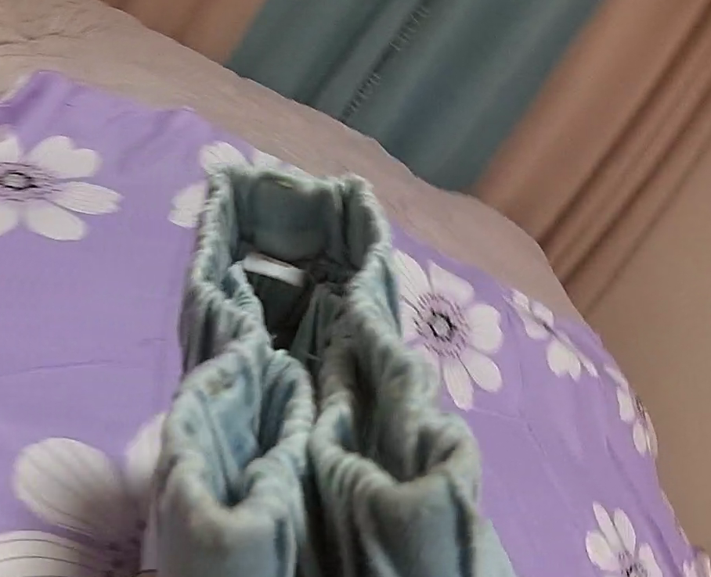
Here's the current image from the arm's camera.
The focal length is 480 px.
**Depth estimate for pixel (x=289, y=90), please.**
I'd say 1246 mm.

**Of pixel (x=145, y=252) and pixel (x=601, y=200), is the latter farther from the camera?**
yes

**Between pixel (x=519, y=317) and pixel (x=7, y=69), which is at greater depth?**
Pixel (x=519, y=317) lies farther out.

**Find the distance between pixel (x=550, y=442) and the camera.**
624 mm.

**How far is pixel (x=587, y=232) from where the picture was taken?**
Its depth is about 1519 mm.

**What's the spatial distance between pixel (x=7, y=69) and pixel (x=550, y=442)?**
That's roughly 926 mm.

